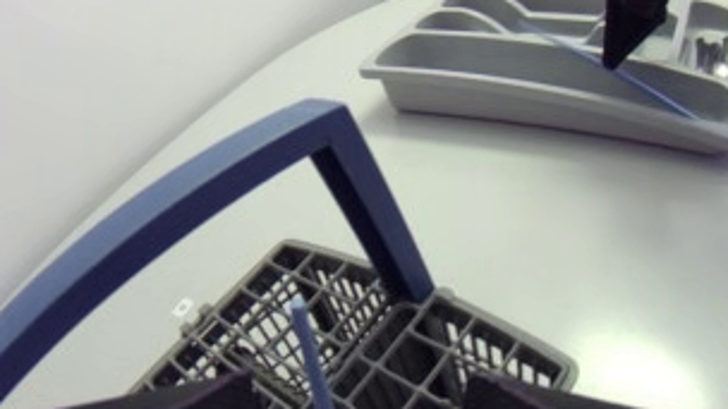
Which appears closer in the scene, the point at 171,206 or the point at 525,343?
the point at 171,206

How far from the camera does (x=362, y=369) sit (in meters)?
0.185

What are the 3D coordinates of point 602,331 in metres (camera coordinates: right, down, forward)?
(0.142, 0.074, 0.295)

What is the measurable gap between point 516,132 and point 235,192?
38.2cm

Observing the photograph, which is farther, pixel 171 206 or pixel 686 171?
pixel 686 171

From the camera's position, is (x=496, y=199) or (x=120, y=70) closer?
(x=496, y=199)

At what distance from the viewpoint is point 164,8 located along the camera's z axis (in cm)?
64.8

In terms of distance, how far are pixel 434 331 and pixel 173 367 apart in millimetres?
111

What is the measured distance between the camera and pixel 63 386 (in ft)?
1.269

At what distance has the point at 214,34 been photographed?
0.719m

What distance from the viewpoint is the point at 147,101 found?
0.659m

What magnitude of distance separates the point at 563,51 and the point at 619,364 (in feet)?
1.010

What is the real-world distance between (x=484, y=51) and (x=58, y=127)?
19.18 inches

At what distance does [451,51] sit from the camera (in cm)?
54.7

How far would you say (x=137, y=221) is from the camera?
11.5 cm

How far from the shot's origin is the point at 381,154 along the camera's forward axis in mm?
503

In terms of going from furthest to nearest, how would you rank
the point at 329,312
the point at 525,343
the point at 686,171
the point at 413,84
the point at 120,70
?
the point at 120,70 → the point at 413,84 → the point at 686,171 → the point at 329,312 → the point at 525,343

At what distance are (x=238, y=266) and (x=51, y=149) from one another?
0.316 metres

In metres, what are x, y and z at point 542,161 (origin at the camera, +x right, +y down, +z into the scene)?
(0.146, -0.037, 0.429)

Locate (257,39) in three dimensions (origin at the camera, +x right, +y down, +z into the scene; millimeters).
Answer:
(-159, -250, 780)

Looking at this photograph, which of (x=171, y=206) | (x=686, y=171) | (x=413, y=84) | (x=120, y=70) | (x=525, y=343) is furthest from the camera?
(x=120, y=70)

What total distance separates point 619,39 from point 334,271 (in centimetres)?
27.6

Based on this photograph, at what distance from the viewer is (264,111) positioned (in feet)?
2.134
